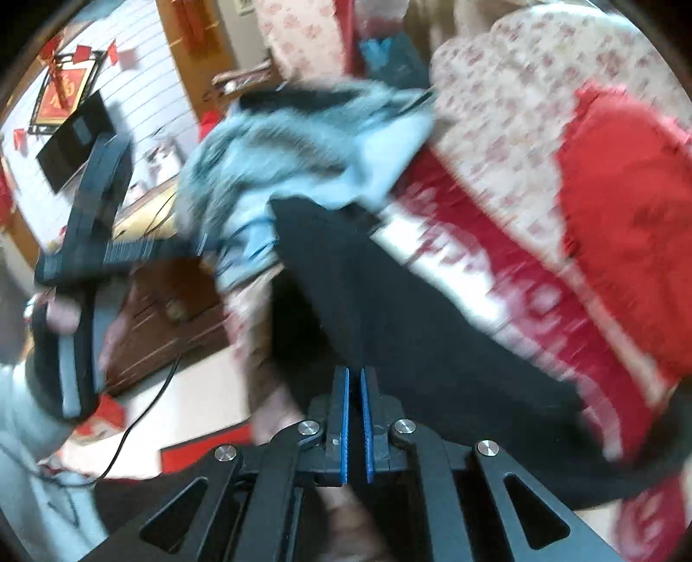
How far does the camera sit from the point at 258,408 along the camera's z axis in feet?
0.86

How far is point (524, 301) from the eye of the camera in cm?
22.4

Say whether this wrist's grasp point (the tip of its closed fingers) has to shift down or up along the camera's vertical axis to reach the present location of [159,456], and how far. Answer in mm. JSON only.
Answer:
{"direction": "down", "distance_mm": 437}

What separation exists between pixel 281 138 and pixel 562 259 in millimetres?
479

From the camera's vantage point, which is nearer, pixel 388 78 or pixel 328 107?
pixel 328 107

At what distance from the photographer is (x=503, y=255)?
288 millimetres

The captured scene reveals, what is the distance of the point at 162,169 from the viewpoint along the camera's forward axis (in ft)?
3.97

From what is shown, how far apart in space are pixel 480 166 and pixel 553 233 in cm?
20.6

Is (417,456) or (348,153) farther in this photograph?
(348,153)

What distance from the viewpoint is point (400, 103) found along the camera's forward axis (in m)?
0.44

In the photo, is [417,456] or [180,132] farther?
[180,132]

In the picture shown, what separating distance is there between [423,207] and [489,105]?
0.35 meters

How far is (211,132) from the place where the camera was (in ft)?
1.14

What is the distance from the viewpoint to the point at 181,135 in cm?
113.9

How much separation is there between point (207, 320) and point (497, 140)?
2.974 feet

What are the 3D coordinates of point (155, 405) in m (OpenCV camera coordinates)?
(-0.682, 0.353, 0.724)

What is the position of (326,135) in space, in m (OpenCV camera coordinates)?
(-0.032, -0.262, 0.346)

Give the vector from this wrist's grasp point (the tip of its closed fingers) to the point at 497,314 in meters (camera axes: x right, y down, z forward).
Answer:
(0.140, -0.029, 0.094)

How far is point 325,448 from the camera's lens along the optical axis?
0.239ft

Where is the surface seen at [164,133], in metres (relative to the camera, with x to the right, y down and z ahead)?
(-1.113, -1.058, 1.081)

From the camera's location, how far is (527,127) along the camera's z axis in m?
0.34

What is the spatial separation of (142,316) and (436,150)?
34.76 inches

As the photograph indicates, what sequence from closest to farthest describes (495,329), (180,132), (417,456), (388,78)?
(417,456), (495,329), (388,78), (180,132)

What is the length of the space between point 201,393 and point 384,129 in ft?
2.83

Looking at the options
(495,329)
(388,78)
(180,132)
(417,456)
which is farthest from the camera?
(180,132)

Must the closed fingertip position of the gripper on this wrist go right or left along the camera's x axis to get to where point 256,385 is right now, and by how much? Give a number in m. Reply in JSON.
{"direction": "left", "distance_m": 0.102}

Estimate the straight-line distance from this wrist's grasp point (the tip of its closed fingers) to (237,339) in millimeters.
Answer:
269
